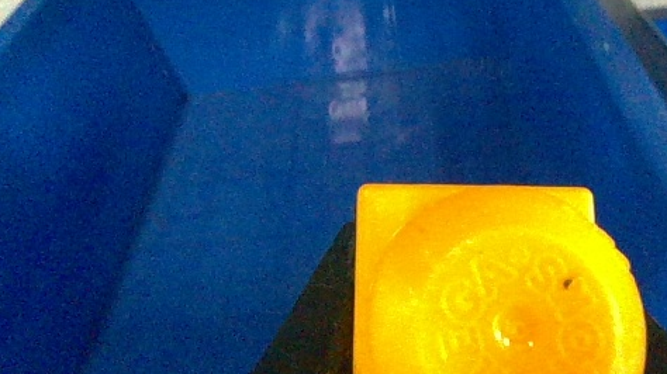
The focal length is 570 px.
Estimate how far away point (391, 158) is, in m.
0.461
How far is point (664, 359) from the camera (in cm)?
6.7
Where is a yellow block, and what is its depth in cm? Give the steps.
Location: (500, 319)
Opposite edges: (355, 314), (643, 314)
Size in pixels = 643 - 355 = 288 px
Physical size ≈ 3.3 cm
Depth = focal length · physical size / size in pixels = 570 · 3.3 / 288 = 6.5 cm
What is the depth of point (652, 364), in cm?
6.6
